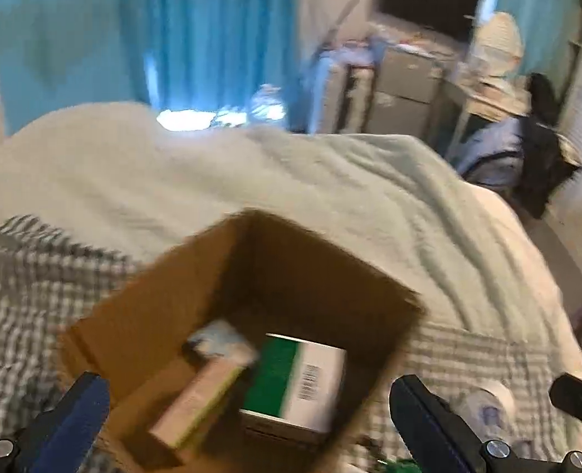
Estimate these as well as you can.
<question>I'd like the distance from the camera to the point at 360,328. Report lengths in millimeters.</question>
<answer>I'd say 344 millimeters.</answer>
<question>I'd like to know which is nearer the camera: the point at 169,161 or the point at 81,187.</question>
<answer>Going with the point at 81,187.</answer>
<question>I'm trying to figure out how much farther back the point at 258,106 is than the point at 231,240. Any idea in millimeters?</question>
<answer>1420 millimeters farther.</answer>
<question>Could you estimate how far the point at 21,164 is from the camera in millimeters?</question>
<answer>504 millimeters, roughly.</answer>
<question>Give me the range from the camera to the point at 166,323. Report lengths in millimeters.</question>
<answer>The depth is 324 millimeters.</answer>
<question>Estimate the real-world distance between the point at 21,164 and the point at 258,106. Report lengths in millimeters.</question>
<answer>The distance is about 1436 millimeters.</answer>
